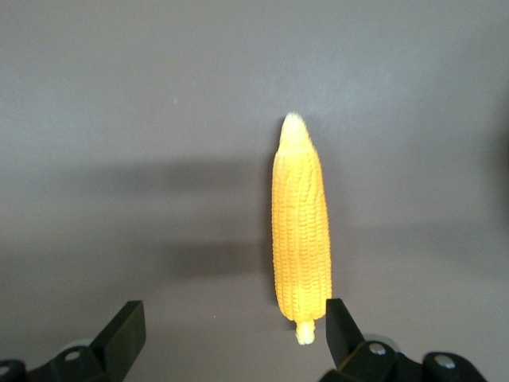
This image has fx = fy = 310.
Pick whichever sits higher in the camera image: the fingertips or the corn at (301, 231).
the corn at (301, 231)
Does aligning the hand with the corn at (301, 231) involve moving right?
yes
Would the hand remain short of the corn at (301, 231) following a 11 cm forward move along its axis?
no
